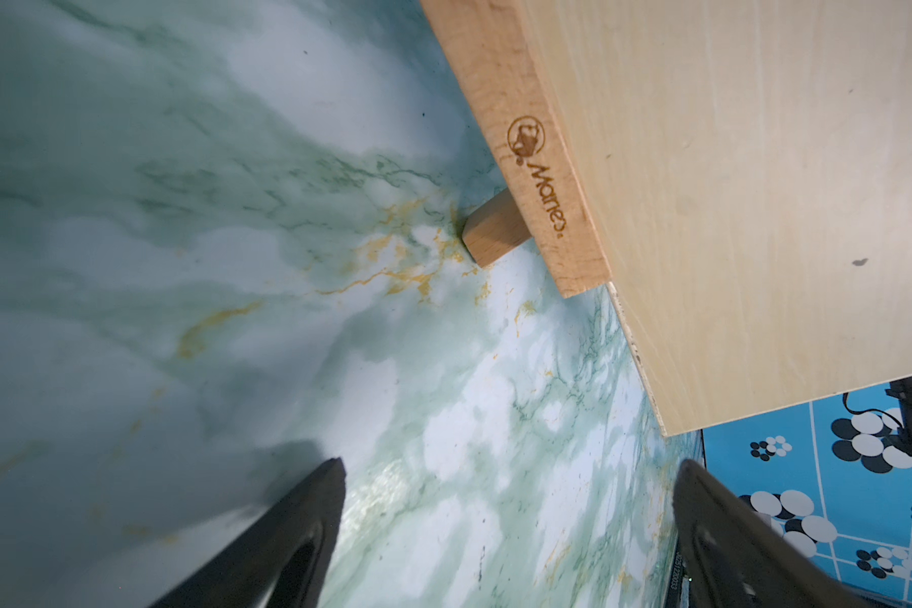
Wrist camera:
remaining fingertip advance to the plywood board at (768, 129)? Report lengths in inches. Digits only.

2.2

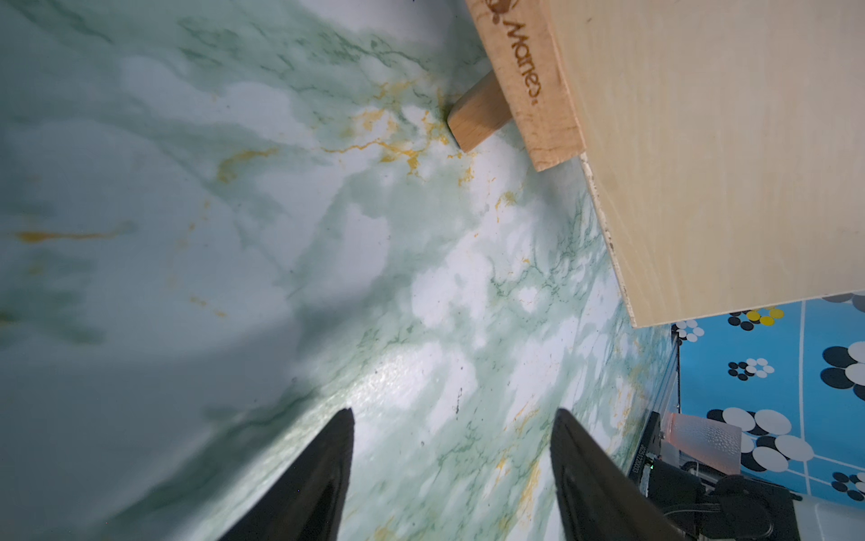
remaining fingertip advance to the plywood board at (719, 93)? Report lengths in inches. Digits only.

2.4

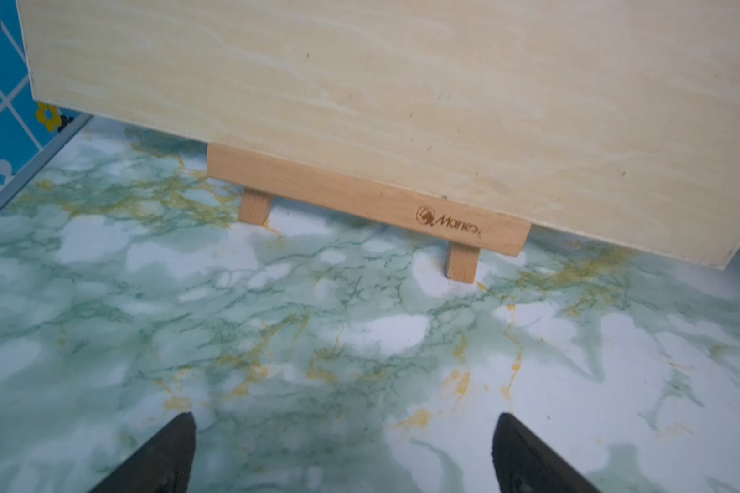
remaining fingertip advance to the plywood board at (571, 115)? Report lengths in inches. Digits only.

3.8

